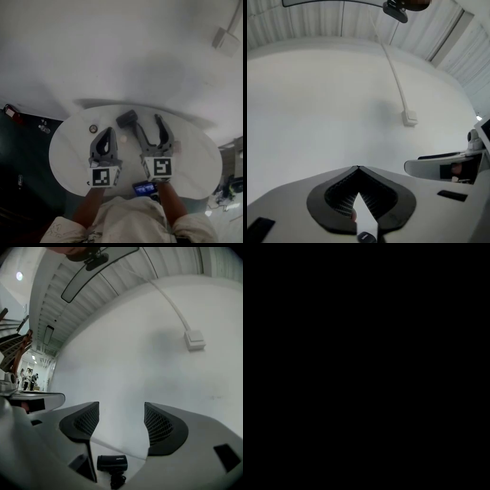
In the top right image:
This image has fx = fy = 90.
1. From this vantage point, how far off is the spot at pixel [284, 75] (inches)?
18 in
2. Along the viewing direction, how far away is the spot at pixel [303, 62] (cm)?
54 cm
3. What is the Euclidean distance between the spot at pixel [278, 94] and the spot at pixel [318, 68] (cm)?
34 cm
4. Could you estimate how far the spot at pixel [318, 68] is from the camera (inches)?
22 in
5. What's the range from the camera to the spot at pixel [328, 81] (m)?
0.52 m
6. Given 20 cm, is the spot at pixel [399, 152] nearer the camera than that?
no
